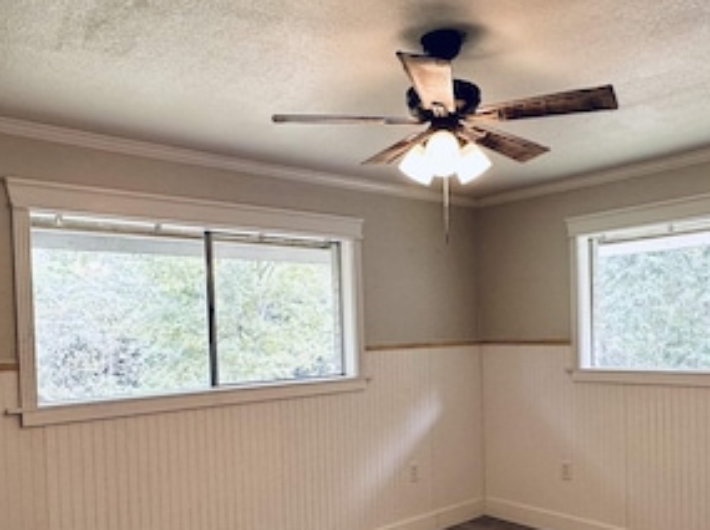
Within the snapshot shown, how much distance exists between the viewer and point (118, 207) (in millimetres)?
3348

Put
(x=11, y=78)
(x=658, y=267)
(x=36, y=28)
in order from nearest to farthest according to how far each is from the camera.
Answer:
(x=36, y=28) < (x=11, y=78) < (x=658, y=267)

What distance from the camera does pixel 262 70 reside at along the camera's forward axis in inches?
101

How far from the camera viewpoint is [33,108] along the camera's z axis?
2.99 metres

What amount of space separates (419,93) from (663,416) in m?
2.68

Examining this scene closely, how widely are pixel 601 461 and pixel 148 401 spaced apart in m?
2.75

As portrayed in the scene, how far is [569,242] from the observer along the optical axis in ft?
13.8

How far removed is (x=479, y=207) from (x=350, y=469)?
2169 millimetres

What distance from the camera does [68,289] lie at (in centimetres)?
326

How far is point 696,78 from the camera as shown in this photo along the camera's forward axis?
101 inches

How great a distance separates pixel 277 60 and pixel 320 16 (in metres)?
0.38

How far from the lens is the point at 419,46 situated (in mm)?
2321

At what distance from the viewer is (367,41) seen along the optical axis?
7.53ft

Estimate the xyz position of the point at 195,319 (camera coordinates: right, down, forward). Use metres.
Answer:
(-0.83, 0.33, 3.61)

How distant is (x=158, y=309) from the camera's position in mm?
3504

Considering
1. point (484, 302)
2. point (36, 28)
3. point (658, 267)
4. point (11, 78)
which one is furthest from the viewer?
point (484, 302)

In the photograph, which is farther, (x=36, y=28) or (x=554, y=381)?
(x=554, y=381)

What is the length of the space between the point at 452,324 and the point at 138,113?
2545 millimetres

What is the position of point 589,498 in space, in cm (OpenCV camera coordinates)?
(156, 156, 397)

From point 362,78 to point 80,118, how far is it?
1.32 metres

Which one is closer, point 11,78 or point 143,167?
point 11,78

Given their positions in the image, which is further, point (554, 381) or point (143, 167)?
point (554, 381)

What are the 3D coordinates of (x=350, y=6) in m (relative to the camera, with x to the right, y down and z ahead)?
(0.00, -0.75, 2.06)
